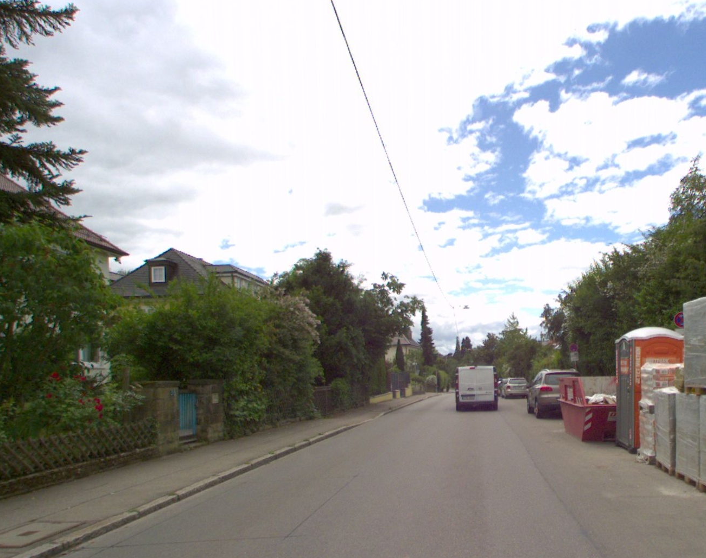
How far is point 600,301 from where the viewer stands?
19.8 metres

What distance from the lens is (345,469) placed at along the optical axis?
8.62 meters

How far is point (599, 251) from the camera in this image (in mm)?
17412

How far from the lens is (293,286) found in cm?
2719

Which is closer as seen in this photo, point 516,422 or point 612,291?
point 516,422

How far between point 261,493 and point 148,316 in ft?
25.1

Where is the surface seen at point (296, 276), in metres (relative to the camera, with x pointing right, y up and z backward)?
(-2.34, 0.02, -25.69)

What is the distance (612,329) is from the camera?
60.8ft

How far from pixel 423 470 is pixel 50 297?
19.8 ft

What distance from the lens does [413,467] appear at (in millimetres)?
8241

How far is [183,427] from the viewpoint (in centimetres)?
1176

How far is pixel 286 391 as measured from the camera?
56.0 feet

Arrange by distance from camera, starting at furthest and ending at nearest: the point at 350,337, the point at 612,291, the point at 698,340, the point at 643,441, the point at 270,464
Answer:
1. the point at 350,337
2. the point at 612,291
3. the point at 270,464
4. the point at 643,441
5. the point at 698,340

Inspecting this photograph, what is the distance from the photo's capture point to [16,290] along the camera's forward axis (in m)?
8.96

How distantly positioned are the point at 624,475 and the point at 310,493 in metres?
4.42

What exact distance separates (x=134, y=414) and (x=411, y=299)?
18745mm

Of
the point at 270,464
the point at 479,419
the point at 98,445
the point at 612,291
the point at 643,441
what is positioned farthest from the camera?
the point at 612,291

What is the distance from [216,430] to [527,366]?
46.6m

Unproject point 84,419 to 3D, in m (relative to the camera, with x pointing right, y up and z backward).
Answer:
(-4.20, -2.31, -9.38)

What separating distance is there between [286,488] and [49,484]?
320 centimetres

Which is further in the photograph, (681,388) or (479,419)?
(479,419)

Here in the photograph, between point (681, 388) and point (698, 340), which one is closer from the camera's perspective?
point (698, 340)

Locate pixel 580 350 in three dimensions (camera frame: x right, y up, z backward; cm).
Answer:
(1171, -351, -2523)
